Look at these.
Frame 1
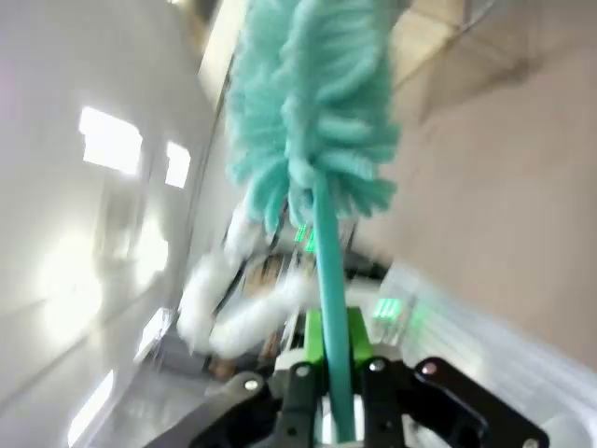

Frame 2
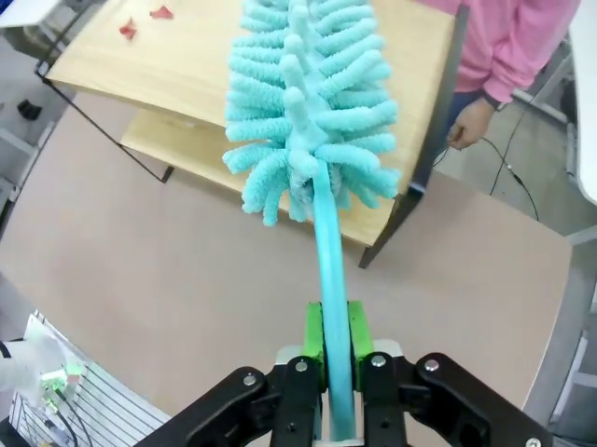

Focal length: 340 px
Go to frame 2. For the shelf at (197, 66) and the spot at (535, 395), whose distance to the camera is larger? The spot at (535, 395) is the farther one.
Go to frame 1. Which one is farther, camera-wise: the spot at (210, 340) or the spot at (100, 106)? The spot at (100, 106) is farther.
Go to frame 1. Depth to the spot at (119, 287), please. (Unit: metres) 3.1 m.
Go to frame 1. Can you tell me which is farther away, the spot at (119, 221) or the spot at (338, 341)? I think the spot at (119, 221).
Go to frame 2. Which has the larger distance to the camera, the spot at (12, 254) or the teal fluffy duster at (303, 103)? The spot at (12, 254) is the farther one.
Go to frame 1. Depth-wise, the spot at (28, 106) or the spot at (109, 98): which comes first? The spot at (28, 106) is closer to the camera.
